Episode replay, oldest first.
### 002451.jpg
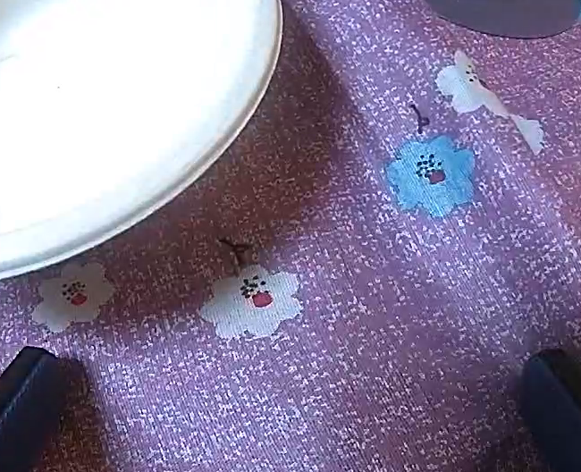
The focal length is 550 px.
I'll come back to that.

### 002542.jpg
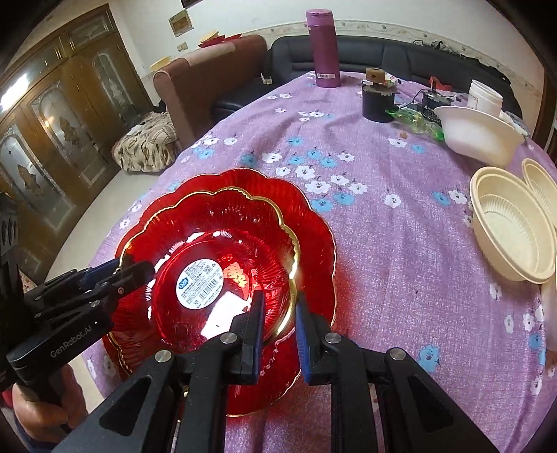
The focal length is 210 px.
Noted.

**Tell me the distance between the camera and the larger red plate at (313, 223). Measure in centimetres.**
13.7

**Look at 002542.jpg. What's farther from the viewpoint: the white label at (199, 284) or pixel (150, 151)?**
pixel (150, 151)

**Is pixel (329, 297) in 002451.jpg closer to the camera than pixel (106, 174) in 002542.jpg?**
yep

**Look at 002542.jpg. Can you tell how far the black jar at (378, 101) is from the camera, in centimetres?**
26.4

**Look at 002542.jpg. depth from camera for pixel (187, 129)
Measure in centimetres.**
114.9

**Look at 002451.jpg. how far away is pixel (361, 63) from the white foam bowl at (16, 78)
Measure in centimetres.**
10.4

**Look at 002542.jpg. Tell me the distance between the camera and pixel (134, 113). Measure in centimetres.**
219.1

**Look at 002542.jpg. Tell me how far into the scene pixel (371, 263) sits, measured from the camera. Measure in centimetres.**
16.9

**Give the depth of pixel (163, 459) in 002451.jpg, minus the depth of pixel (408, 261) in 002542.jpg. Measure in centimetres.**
-5.6

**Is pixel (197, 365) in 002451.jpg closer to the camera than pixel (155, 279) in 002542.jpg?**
yep

